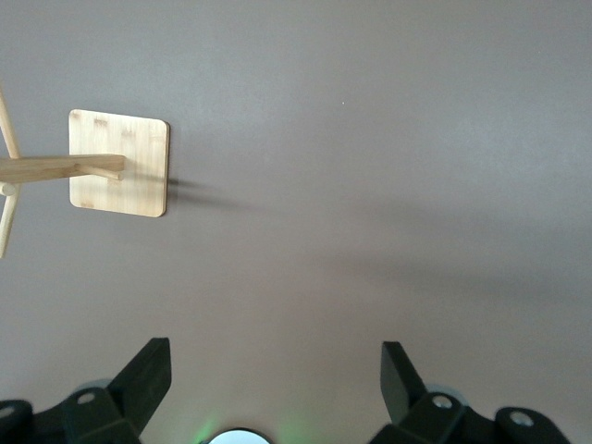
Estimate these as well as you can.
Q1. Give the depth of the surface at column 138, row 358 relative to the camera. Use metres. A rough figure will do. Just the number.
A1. 0.13

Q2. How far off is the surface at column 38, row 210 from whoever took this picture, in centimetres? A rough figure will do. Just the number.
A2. 62

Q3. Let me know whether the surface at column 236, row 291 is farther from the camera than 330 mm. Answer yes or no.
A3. Yes

